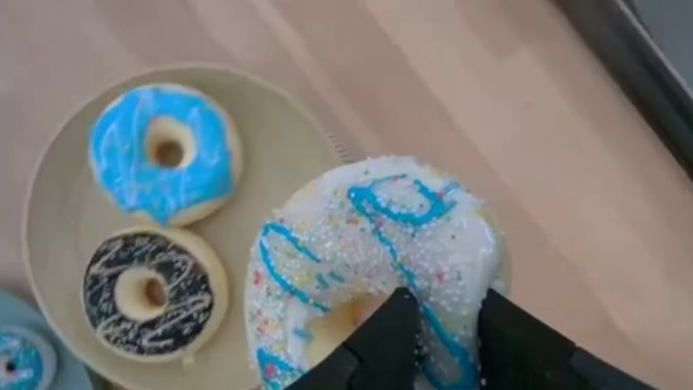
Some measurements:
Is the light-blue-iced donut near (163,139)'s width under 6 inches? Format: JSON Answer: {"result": true}
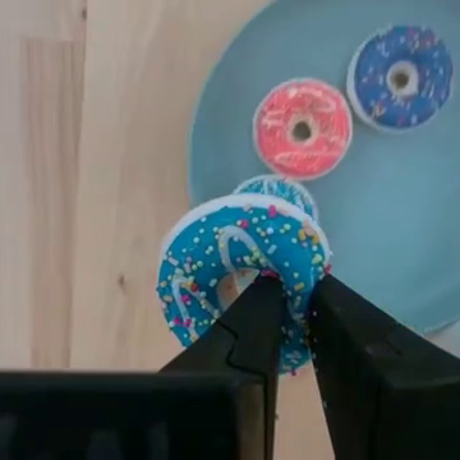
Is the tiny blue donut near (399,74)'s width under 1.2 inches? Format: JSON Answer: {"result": false}
